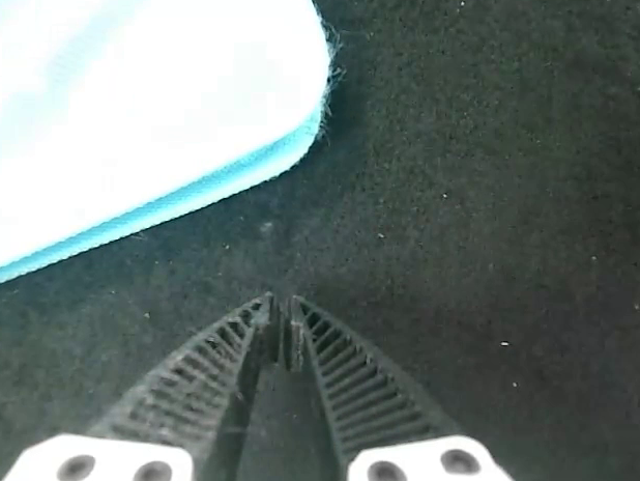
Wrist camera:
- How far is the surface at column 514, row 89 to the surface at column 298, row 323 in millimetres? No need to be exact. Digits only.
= 111
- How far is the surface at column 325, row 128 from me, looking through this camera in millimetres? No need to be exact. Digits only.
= 169
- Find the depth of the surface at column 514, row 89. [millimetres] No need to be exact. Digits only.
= 164
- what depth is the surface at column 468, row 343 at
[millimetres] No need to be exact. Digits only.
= 162
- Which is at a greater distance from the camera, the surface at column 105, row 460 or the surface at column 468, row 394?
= surface at column 468, row 394
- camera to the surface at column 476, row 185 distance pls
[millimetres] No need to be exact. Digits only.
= 164
